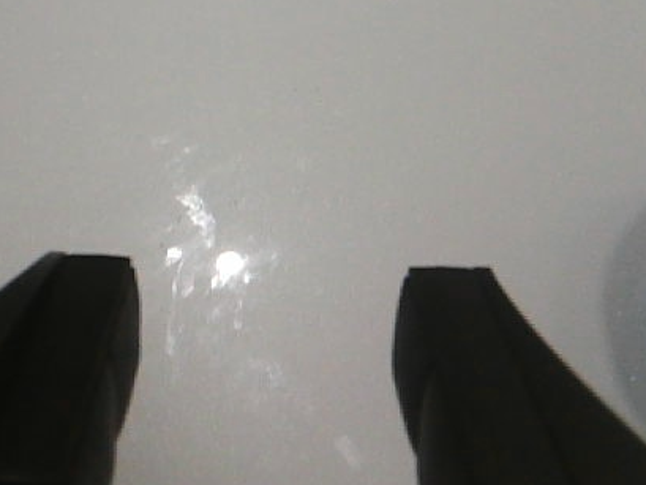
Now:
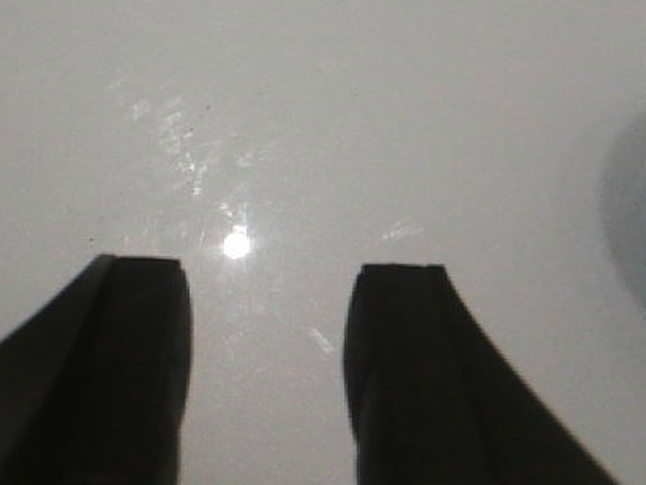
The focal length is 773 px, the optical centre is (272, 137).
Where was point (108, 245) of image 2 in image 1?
hidden
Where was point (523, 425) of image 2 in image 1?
on the gripper
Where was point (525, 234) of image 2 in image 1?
hidden
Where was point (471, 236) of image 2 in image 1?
hidden
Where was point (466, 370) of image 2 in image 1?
on the gripper
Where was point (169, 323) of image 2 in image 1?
on the gripper
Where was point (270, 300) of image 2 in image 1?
[252, 459]
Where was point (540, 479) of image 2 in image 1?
on the gripper
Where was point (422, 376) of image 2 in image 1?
on the gripper
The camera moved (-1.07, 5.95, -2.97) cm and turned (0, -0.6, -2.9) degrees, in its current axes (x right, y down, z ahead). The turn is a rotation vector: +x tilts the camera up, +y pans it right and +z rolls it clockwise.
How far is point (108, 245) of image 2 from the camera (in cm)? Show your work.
Same point in image 1: hidden, so can't triangulate
Depth ≈ 38.5 cm
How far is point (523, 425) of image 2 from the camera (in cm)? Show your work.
Same point in image 1: it moves with the camera, so can't triangulate
Depth ≈ 8.1 cm
